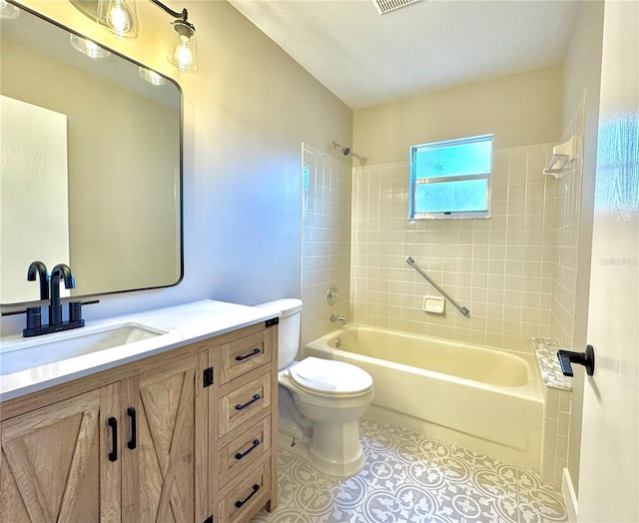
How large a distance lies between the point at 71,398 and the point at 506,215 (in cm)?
271

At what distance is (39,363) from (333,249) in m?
2.07

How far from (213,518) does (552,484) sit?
1.68 m

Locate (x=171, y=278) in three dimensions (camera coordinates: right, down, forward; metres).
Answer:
(-0.70, 0.08, 1.43)

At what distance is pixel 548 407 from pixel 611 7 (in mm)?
1714

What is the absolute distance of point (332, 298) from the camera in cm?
270

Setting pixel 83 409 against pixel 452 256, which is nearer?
pixel 83 409

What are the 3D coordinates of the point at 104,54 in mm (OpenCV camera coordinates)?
(-845, -814, 1190)

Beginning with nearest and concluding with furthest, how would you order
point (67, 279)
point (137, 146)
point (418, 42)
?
point (67, 279), point (137, 146), point (418, 42)

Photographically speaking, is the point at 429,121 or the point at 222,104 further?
the point at 429,121

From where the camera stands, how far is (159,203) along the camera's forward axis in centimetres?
139

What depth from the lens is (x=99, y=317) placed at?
1.20m

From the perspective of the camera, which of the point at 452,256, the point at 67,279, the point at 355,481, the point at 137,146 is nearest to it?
the point at 67,279

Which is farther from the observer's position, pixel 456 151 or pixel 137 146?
pixel 456 151

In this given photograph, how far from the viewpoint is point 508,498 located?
4.90 feet

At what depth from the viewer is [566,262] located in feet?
5.78

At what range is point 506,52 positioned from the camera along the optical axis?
2.02 m

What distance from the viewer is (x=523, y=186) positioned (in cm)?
229

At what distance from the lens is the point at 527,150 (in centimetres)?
226

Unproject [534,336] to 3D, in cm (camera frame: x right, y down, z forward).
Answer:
(162, 57, 229)

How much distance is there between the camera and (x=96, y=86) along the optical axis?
119 cm

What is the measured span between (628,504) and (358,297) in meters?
2.59

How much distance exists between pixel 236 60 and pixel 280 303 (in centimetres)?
143
